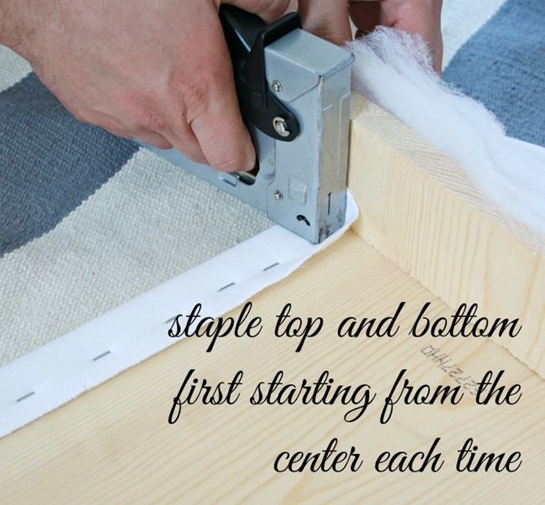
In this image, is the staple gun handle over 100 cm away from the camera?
no
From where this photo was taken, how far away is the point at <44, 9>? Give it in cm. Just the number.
51.2
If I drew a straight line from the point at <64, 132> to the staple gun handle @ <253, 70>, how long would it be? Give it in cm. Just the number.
13.2
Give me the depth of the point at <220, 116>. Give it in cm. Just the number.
51.4
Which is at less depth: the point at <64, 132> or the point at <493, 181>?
point at <493, 181>
